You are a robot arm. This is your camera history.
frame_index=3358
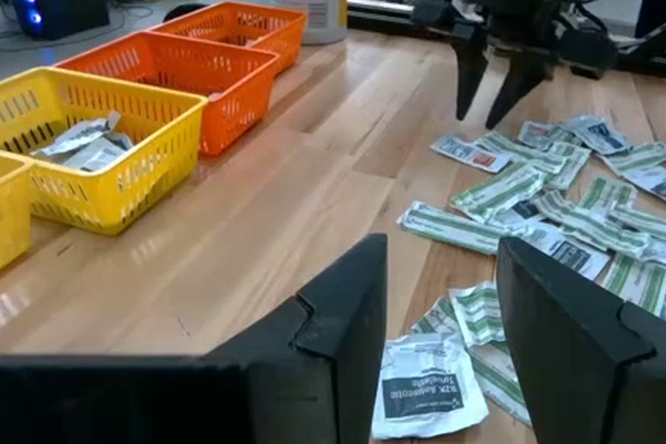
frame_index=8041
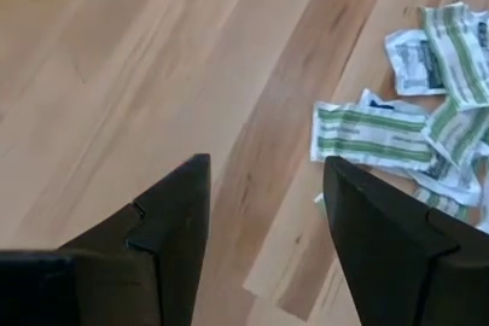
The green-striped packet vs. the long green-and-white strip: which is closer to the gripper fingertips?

the long green-and-white strip

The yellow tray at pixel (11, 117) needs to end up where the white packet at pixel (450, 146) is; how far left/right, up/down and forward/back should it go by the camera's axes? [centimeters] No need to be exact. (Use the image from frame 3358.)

right 34 cm, down 2 cm and forward 9 cm

